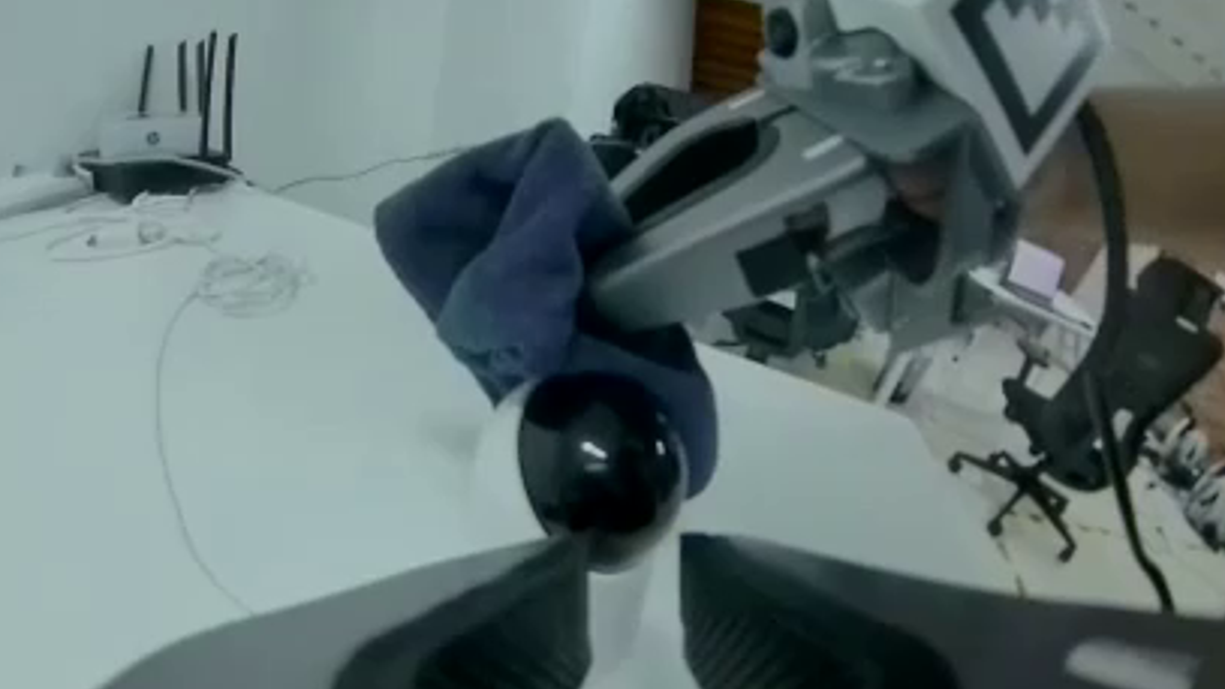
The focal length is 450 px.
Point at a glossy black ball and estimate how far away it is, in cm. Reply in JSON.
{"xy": [600, 452], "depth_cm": 11.5}
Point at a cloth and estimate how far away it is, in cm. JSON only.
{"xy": [498, 272], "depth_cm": 10.7}
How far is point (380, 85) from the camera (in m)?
0.950
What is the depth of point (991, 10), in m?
0.075
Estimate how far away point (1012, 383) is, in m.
1.433
